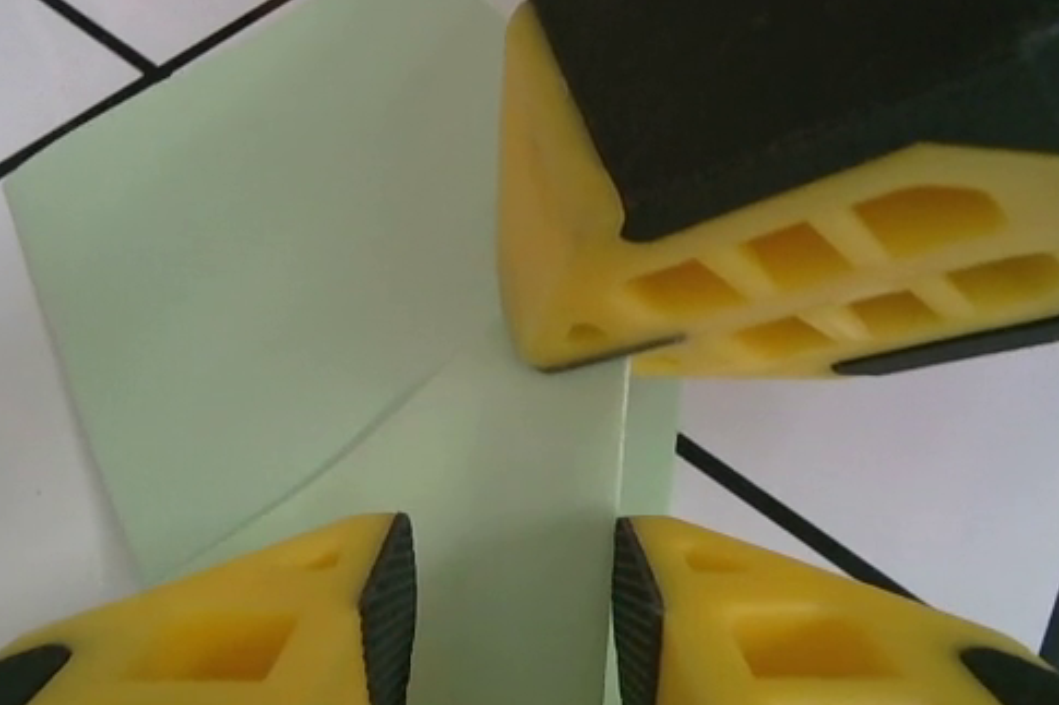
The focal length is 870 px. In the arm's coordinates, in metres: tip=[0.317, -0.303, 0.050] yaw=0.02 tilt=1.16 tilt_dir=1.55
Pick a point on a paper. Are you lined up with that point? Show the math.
Paper: pixel (291, 217)
Going straight down, the gripper lands at: (487, 649)
Gap right in the image ≈ -0.040 m
Gap up in the image ≈ 0.078 m
Image right, in the arm's axes = (cos(yaw), sin(yaw)) = (cos(0.02), sin(0.02)) = (1.000, 0.020)
Image up, in the arm's axes = (-sin(yaw), cos(yaw)) = (-0.020, 1.000)
Move = gap right × image right + gap up × image up = -0.040 × (1.000, 0.020) + 0.078 × (-0.020, 1.000) = (-0.042, 0.077) m
Target = tip + move = (0.317, -0.303) + (-0.042, 0.077) = (0.275, -0.226) m
Length of the move = √((-0.042)² + 0.077²) = 0.088 m
Lined up (within 0.02 m)? 0.088 ≥ 0.02, so no
